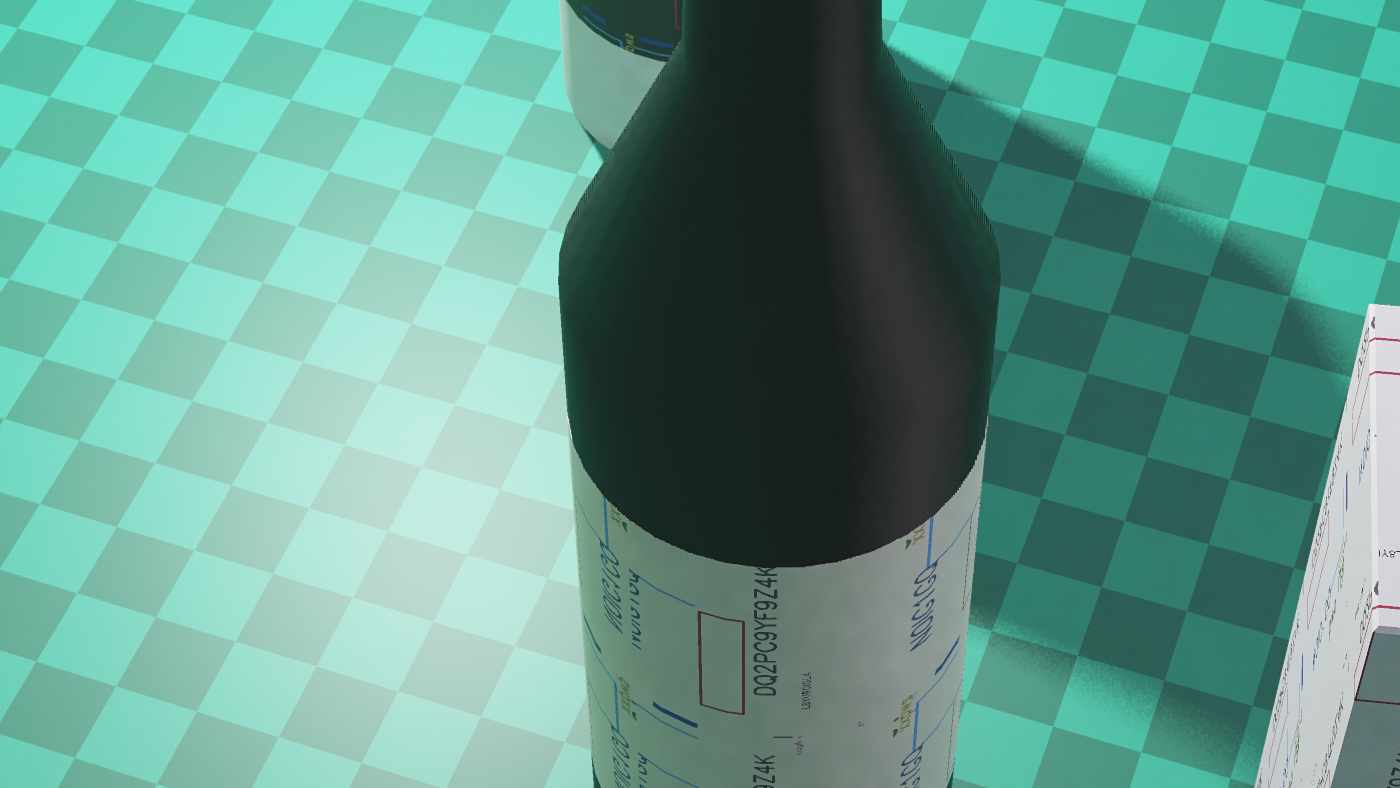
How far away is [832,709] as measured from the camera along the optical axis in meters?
0.577

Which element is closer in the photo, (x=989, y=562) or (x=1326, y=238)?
(x=989, y=562)

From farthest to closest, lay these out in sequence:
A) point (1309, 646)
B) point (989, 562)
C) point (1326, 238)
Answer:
point (1326, 238), point (989, 562), point (1309, 646)

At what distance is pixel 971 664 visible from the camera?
70.8 centimetres

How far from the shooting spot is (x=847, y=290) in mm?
502

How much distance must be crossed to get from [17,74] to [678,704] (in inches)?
13.25

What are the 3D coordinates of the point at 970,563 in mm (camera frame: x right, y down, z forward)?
(51, 32, 584)

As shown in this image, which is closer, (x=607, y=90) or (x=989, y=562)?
(x=989, y=562)

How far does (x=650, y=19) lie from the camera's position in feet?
2.506

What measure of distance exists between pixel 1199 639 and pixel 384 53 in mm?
275

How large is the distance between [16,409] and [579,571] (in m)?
0.219

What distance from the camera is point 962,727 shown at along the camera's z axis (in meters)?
0.697

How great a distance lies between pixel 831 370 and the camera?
50.7 centimetres

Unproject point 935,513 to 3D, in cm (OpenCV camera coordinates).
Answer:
(4.1, 2.1, 54.7)

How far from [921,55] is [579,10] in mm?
102

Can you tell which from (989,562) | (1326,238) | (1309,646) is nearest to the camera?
(1309,646)

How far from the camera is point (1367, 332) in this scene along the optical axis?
503 mm

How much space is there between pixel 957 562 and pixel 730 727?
5.3 cm

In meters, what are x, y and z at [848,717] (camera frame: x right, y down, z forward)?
(0.028, 0.060, 0.581)

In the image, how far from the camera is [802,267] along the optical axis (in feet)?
1.634

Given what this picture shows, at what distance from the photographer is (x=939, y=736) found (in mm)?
614

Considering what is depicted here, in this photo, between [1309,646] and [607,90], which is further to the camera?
[607,90]

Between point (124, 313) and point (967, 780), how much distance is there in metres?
0.244
